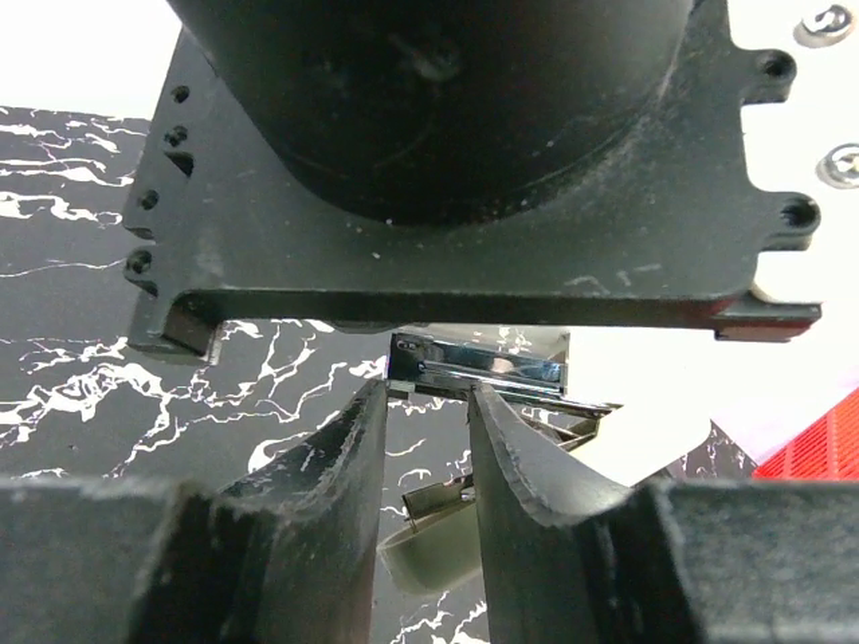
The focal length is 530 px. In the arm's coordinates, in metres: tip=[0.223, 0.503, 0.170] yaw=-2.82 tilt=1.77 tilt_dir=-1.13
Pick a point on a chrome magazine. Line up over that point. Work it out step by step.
Chrome magazine: at (477, 360)
Where the gripper would land: (428, 396)
Offset right in the picture ≈ 0.011 m
Offset up in the picture ≈ 0.010 m
Picture right, in the arm's axes = (cos(yaw), sin(yaw)) = (cos(-2.82), sin(-2.82)) = (-0.949, -0.316)
Picture up, in the arm's axes = (-sin(yaw), cos(yaw)) = (0.316, -0.949)
Move = offset right · picture right + offset up · picture up = 0.011 · (-0.949, -0.316) + 0.010 · (0.316, -0.949) = (-0.007, -0.013) m
Target = tip + move = (0.223, 0.503) + (-0.007, -0.013) = (0.216, 0.490) m
Distance to move = √((-0.007)² + (-0.013)²) = 0.015 m
Lined up to begin with (within 0.02 m)? 0.015 < 0.02, so yes
